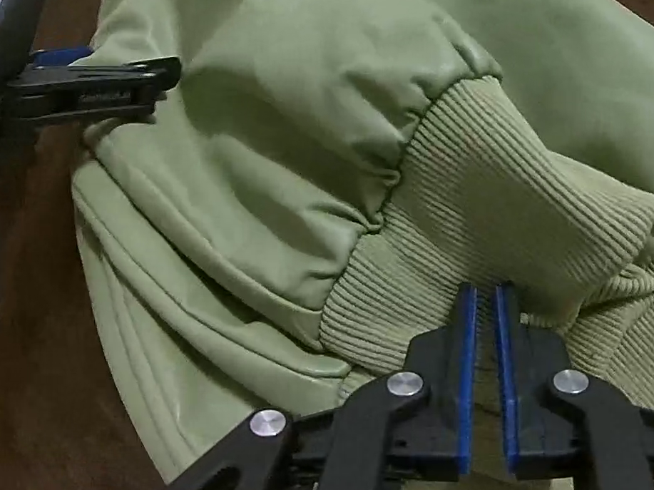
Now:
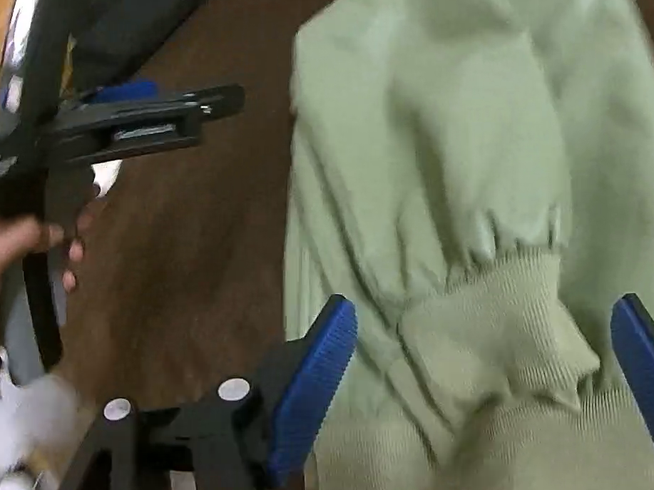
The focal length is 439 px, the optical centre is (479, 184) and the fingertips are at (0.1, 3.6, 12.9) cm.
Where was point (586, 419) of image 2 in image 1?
out of view
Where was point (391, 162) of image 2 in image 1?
[199, 144]
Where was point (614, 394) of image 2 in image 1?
out of view
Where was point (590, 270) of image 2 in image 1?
[539, 96]
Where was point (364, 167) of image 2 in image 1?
[174, 159]
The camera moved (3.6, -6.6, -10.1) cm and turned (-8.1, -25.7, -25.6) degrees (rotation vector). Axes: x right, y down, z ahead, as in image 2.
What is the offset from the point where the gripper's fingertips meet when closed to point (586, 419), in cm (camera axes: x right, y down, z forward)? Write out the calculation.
In image 1: out of view, so can't triangulate
Depth by eye: about 18.2 cm
Right of the camera: about 5.0 cm
Down from the camera: about 11.1 cm
Offset = (right, down, depth) - fingertips = (5.0, 11.1, 18.2) - (0.1, 3.6, 12.9) = (4.9, 7.5, 5.3) cm
Between the fingers? no
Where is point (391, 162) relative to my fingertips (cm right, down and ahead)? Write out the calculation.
In image 1: (199, 144)
Lens distortion: too large to triangulate
Depth by eye: about 28.2 cm
Right of the camera = (x - centre x) * depth / focal length = (391 - 479) * 28.2 / 439 = -5.7 cm
Down from the camera = (y - centre y) * depth / focal length = (162 - 184) * 28.2 / 439 = -1.4 cm
Offset = (right, down, depth) - fingertips = (-5.7, -1.4, 28.2) - (0.1, 3.6, 12.9) = (-5.8, -5.0, 15.3) cm
Between the fingers? no
